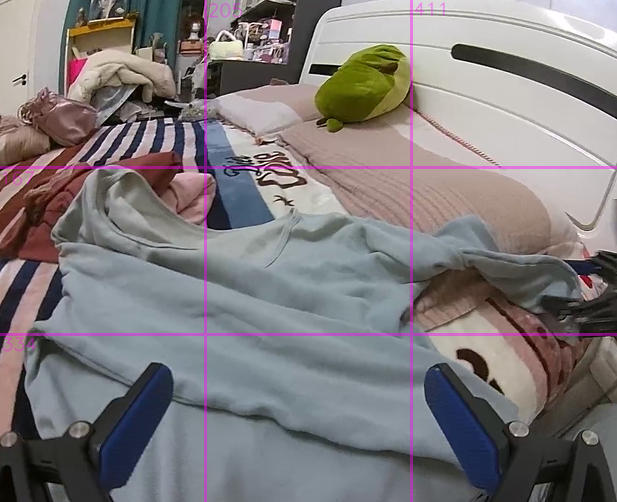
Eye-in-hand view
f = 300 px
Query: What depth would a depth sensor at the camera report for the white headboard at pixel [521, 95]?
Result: 519 mm.
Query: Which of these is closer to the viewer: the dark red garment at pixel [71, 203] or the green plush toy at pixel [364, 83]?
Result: The dark red garment.
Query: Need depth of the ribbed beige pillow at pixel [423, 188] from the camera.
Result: 394 mm.
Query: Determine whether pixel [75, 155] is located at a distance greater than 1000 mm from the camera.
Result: Nope.
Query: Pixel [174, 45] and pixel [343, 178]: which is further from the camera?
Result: Pixel [174, 45].
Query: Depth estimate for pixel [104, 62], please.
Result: 1145 mm.
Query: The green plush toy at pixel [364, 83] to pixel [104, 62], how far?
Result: 1526 mm.
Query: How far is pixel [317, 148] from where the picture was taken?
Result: 626 mm.
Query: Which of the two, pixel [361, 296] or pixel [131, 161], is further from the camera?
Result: Pixel [131, 161].
